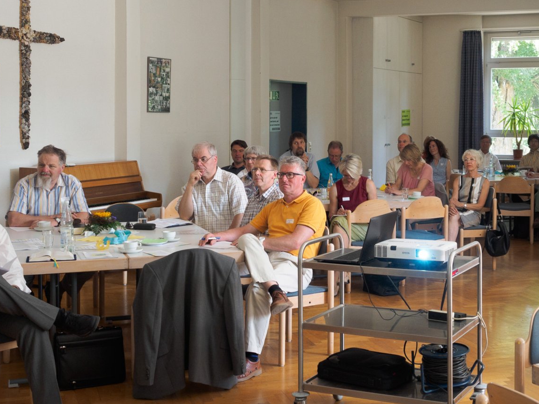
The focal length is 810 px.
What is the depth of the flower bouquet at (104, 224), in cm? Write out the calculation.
Edges: (84, 232), (119, 224)
Real span ≈ 24.1 cm
Apparent span = √((119 − 84)² + (232 − 224)²) = 36 px
Depth = focal length × real span ÷ apparent span = 810 × 24.1 ÷ 36 = 542.2 cm
